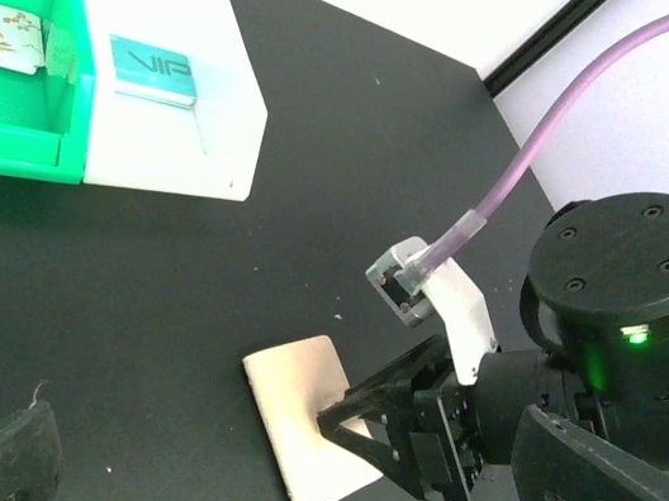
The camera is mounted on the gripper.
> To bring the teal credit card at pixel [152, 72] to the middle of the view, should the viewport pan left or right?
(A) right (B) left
(B)
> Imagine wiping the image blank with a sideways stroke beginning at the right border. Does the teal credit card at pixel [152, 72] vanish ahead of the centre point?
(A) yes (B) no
(B)
